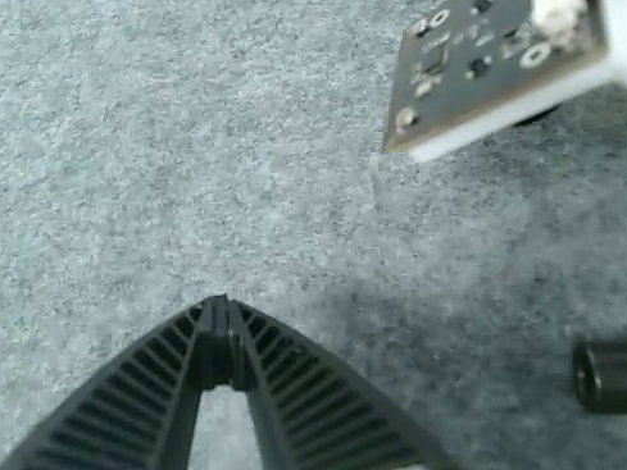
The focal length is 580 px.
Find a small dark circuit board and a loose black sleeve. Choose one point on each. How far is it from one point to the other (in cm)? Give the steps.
Small dark circuit board: at (496, 35), depth ≈ 13.1 cm
Loose black sleeve: at (625, 377), depth ≈ 13.9 cm
Difference across the image ≈ 8.7 cm
Depth difference = 13.9 − 13.1 = 0.8 cm
Total distance = √(difference across the image² + depth difference²) = √(8.7² + 0.8²) = 8.7 cm
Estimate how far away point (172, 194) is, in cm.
21.4
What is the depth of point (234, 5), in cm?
25.4
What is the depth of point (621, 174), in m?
0.18
